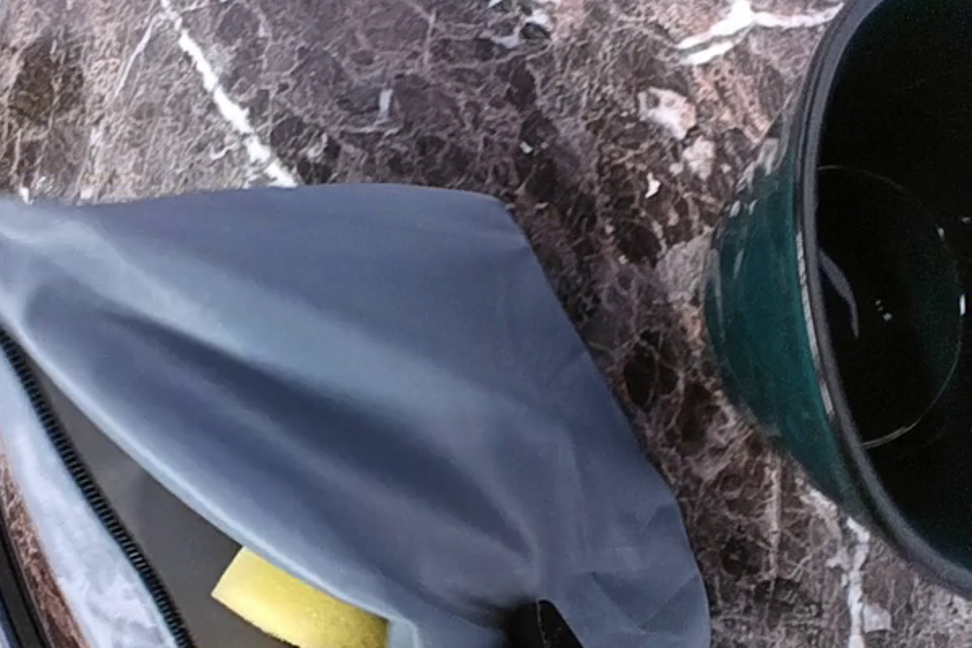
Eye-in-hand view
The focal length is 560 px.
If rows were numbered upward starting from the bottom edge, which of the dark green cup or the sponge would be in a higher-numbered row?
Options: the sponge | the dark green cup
the dark green cup
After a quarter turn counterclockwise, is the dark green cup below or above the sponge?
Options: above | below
above
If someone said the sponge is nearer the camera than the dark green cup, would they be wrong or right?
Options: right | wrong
right
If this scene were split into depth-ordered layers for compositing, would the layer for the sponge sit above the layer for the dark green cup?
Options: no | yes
yes
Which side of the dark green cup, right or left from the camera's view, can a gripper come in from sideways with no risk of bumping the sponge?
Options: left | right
right
